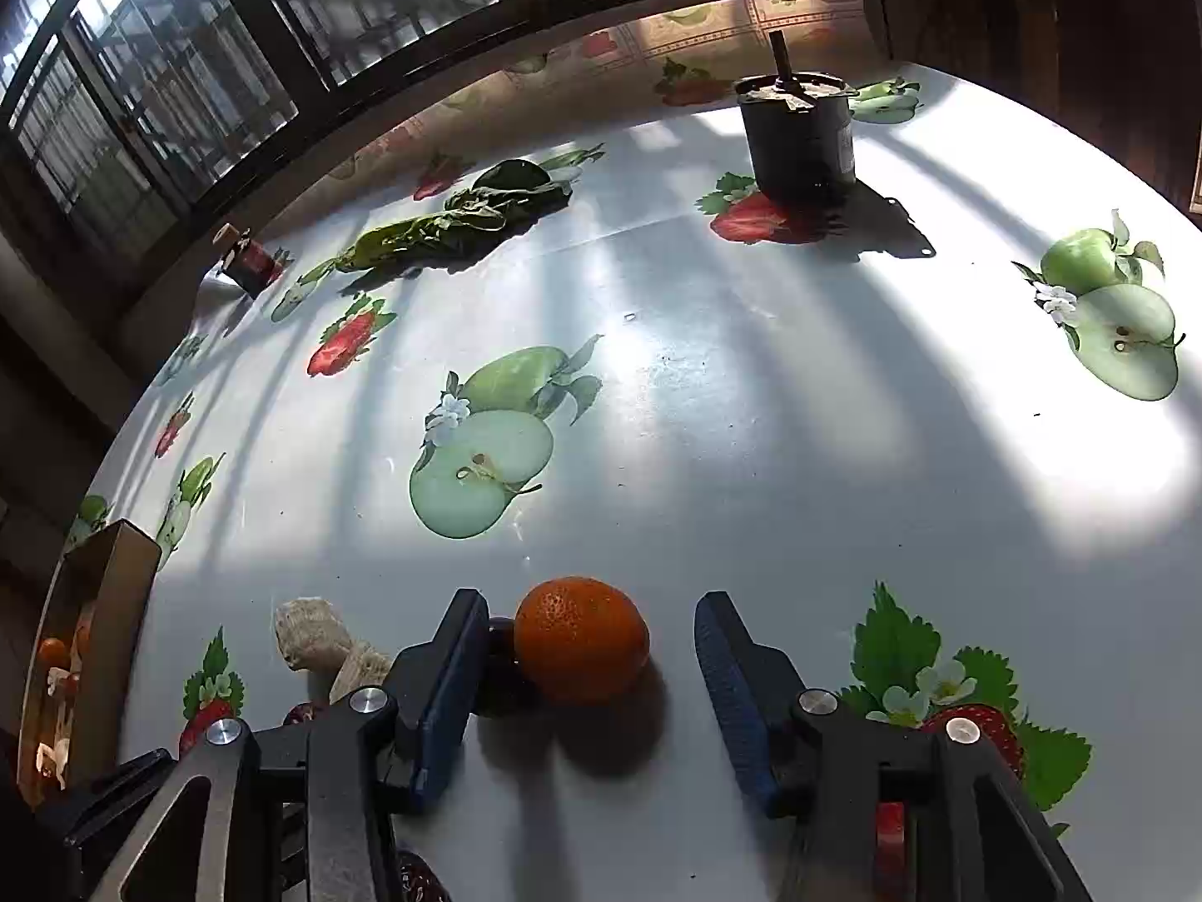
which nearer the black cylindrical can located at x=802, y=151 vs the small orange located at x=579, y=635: The small orange.
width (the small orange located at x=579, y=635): 3.1 centimetres.
